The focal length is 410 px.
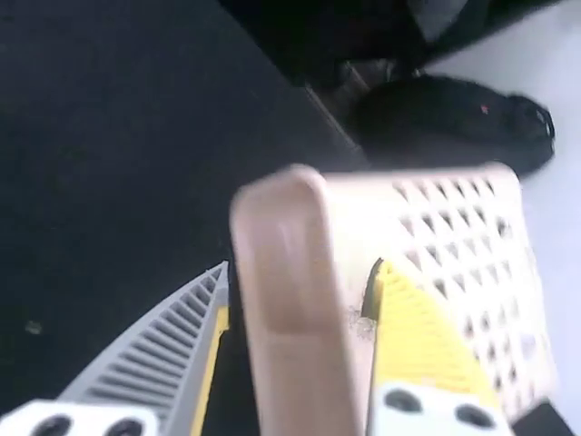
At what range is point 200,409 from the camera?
8.8 centimetres

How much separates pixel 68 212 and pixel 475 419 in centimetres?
15.7

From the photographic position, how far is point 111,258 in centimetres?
17.3

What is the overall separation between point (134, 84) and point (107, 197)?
5.6cm

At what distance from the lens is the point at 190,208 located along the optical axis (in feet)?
0.645

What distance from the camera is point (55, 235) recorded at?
0.164 m

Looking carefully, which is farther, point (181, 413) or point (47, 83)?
point (47, 83)

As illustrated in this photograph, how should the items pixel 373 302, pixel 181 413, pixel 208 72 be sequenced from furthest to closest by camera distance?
1. pixel 208 72
2. pixel 373 302
3. pixel 181 413

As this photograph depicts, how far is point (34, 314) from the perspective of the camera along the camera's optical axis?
155 millimetres

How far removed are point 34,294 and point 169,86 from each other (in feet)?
0.363

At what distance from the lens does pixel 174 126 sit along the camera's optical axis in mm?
200

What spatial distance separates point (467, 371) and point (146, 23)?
200 millimetres

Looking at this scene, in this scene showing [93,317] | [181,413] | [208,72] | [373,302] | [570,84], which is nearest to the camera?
[181,413]

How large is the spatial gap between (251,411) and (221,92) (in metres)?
0.160

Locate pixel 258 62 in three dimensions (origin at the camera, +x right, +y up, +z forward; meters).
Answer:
(-0.012, 0.086, 0.236)

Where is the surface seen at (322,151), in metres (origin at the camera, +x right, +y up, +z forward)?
(0.026, 0.037, 0.251)

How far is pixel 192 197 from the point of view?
0.199 metres

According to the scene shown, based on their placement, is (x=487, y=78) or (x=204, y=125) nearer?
(x=204, y=125)

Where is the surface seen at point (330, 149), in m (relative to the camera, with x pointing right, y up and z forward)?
(0.031, 0.039, 0.256)

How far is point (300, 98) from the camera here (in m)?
0.249

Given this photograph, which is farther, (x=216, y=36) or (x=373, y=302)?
(x=216, y=36)

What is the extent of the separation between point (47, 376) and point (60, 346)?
11 mm

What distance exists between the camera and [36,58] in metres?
0.172
